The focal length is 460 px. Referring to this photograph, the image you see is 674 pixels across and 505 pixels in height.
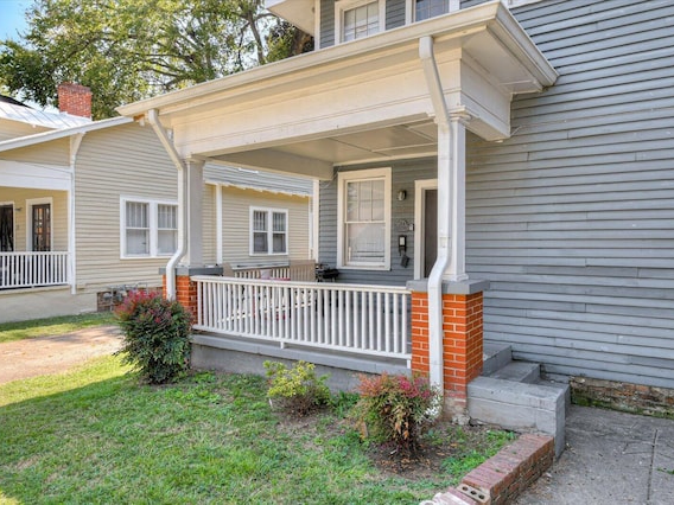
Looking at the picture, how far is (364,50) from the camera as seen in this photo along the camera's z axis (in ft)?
13.4

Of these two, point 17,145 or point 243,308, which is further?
point 17,145

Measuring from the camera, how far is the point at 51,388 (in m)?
5.76

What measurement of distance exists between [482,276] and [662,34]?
3.17m

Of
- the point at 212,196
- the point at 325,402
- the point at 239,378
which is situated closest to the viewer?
the point at 325,402

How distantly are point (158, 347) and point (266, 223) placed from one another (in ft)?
34.5

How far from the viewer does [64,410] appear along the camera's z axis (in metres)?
4.86

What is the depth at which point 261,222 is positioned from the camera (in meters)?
15.6

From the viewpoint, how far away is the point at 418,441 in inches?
138

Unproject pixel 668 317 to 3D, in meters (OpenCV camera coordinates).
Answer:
(3.38, 0.66, 4.56)

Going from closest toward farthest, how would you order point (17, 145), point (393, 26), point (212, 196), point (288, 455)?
point (288, 455) < point (393, 26) < point (17, 145) < point (212, 196)

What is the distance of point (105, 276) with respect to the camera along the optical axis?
1183 cm

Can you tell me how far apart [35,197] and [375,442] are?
12190 millimetres

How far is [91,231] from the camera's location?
11.6 metres

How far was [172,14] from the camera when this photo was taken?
721 inches

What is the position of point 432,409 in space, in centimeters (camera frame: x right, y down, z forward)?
(75, 123, 356)

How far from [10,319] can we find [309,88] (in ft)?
30.7

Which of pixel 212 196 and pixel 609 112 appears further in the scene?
pixel 212 196

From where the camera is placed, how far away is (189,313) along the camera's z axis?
19.3ft

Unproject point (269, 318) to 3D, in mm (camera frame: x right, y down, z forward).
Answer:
(-823, 811, 5635)

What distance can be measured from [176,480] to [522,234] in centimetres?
439

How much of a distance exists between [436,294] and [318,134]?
222cm
